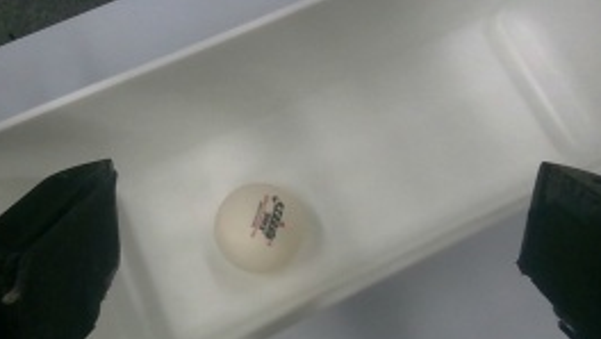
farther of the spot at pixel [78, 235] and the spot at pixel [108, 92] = spot at pixel [108, 92]
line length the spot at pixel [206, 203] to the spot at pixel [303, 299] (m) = 0.07
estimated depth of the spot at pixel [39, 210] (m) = 0.06
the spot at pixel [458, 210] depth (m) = 0.25
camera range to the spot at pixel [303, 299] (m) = 0.23
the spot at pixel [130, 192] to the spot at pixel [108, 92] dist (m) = 0.09
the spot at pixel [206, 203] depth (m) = 0.25
